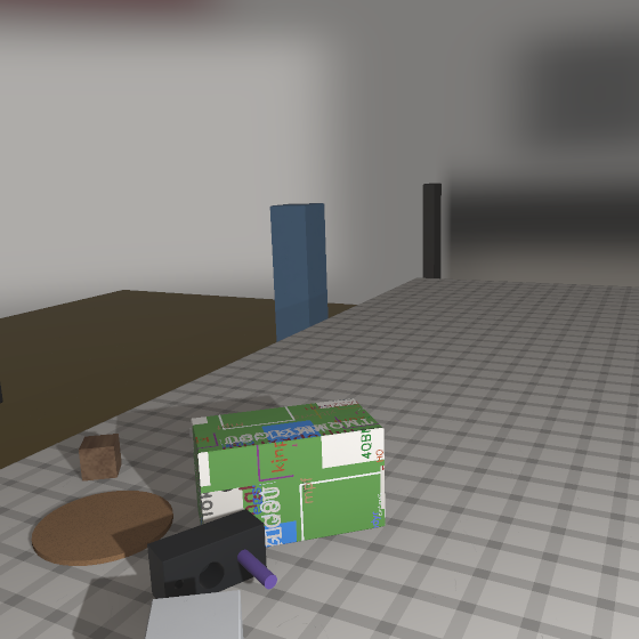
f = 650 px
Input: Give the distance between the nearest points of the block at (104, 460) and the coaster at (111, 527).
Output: 1.4 inches
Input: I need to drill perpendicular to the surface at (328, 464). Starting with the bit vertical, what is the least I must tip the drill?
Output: 90 deg
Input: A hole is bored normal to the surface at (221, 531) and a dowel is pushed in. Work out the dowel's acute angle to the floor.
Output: 90 deg
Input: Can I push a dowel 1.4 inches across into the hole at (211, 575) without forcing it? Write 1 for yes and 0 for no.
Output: 0
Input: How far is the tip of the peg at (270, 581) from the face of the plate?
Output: 1.4 inches
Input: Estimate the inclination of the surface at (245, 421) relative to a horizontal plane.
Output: 0 deg
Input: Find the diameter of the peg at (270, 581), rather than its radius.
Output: 0.4 inches
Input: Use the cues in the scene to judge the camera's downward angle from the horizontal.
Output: 12 deg
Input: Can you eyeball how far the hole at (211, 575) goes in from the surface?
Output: 0.8 inches
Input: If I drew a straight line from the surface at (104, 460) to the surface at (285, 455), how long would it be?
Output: 8.4 inches
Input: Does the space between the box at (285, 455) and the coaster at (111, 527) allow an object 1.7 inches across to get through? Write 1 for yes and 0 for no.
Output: 0
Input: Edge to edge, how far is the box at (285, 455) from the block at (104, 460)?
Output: 4.2 inches
